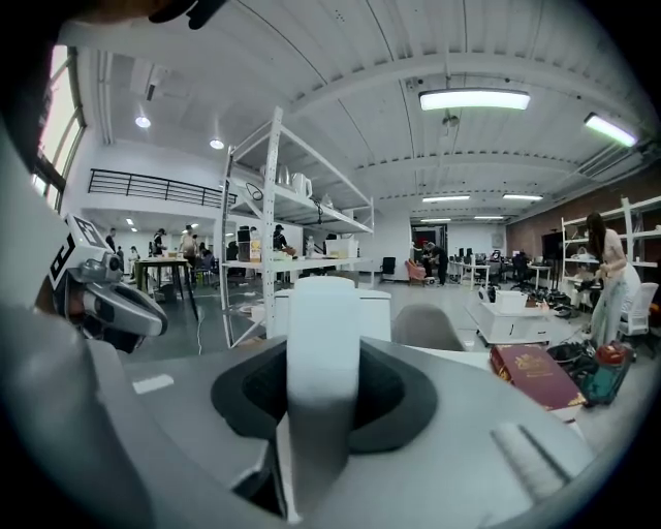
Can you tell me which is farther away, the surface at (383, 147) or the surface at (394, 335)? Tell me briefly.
the surface at (383, 147)

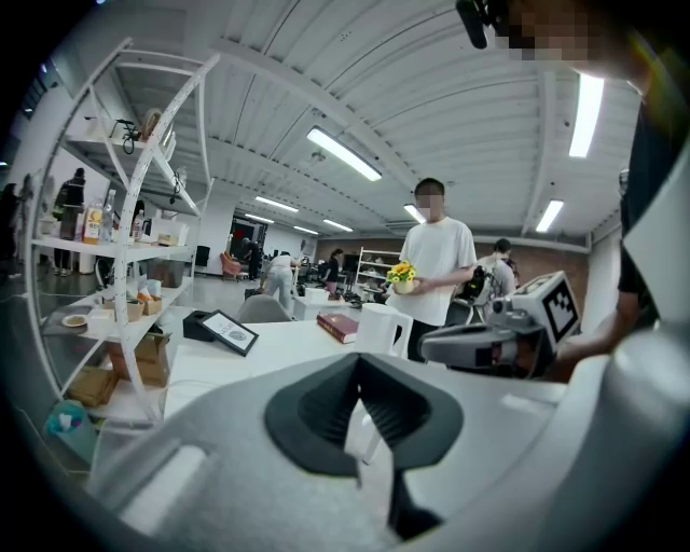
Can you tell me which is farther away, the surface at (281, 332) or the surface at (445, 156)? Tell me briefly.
the surface at (445, 156)

